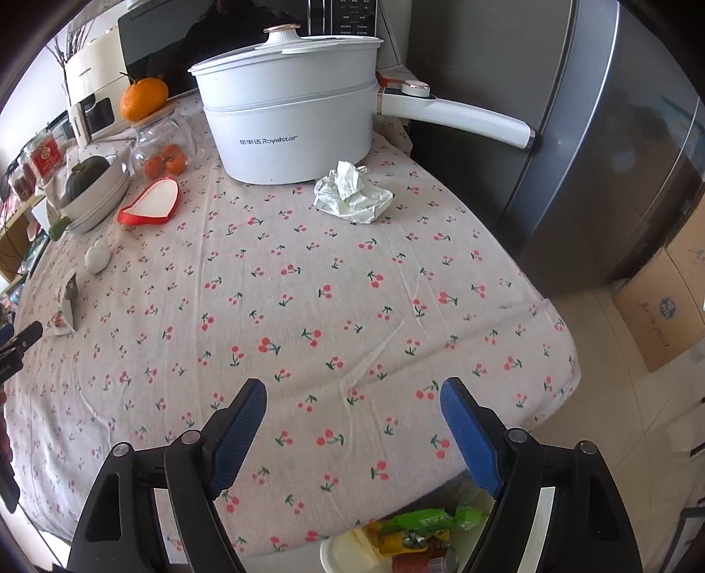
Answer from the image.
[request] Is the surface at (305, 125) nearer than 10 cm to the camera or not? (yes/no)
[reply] No.
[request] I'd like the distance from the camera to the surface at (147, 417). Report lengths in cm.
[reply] 16.5 cm.
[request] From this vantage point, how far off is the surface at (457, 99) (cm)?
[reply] 38.5 cm.
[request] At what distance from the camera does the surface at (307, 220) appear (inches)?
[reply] 10.7 in.
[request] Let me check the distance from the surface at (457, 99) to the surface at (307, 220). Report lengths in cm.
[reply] 42.2 cm.
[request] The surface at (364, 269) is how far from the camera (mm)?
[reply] 238 mm.
